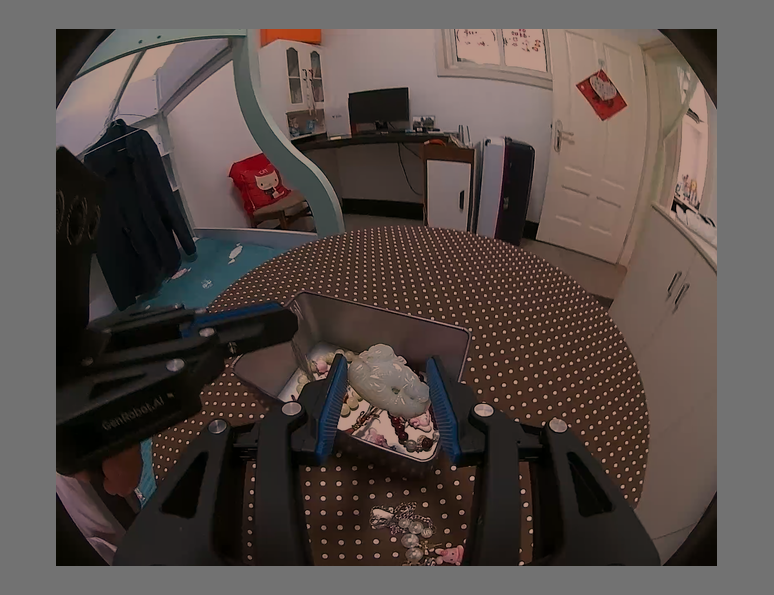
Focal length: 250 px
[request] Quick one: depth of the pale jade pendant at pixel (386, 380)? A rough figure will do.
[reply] about 12 cm
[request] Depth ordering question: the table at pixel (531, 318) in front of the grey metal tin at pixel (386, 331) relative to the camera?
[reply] no
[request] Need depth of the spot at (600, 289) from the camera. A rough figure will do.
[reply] about 134 cm
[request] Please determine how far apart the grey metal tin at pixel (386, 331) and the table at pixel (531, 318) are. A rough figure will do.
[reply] about 17 cm
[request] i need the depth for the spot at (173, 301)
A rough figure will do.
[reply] about 80 cm
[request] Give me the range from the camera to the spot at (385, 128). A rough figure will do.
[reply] about 176 cm
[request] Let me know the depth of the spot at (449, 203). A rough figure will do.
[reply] about 147 cm
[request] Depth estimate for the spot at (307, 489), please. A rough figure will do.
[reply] about 14 cm
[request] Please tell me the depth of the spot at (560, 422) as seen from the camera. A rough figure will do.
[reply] about 6 cm
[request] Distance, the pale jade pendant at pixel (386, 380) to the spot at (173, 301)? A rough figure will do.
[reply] about 113 cm
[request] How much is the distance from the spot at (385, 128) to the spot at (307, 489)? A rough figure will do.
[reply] about 223 cm
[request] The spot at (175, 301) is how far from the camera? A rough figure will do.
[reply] about 80 cm
